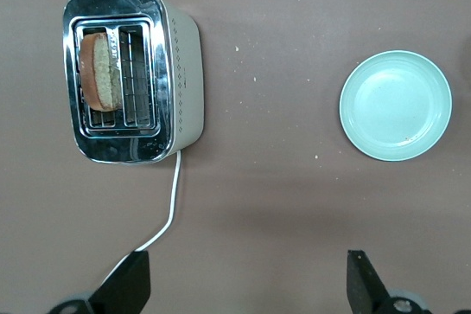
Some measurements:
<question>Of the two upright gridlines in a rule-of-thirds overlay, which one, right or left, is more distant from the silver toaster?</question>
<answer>right</answer>
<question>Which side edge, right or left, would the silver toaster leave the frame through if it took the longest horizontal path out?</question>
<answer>right</answer>
